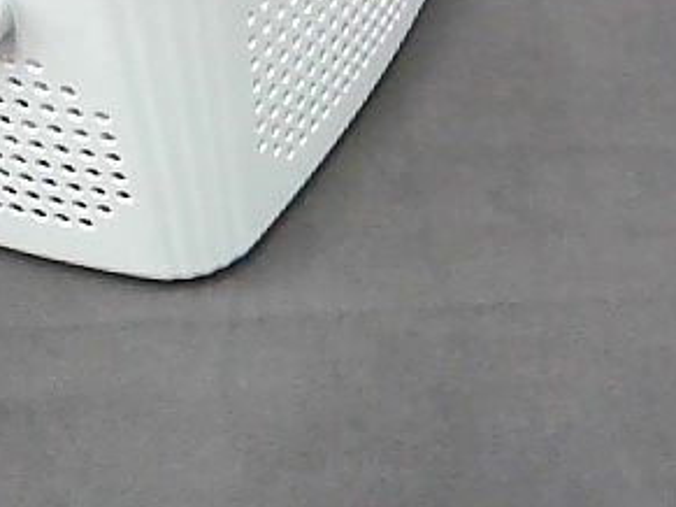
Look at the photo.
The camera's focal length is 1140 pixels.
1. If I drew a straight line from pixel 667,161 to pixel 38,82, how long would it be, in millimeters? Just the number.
291
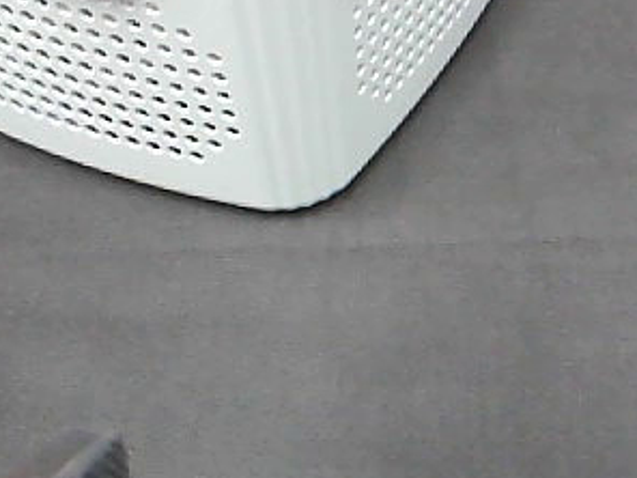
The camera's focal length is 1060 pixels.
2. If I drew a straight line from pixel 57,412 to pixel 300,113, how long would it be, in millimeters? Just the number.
153
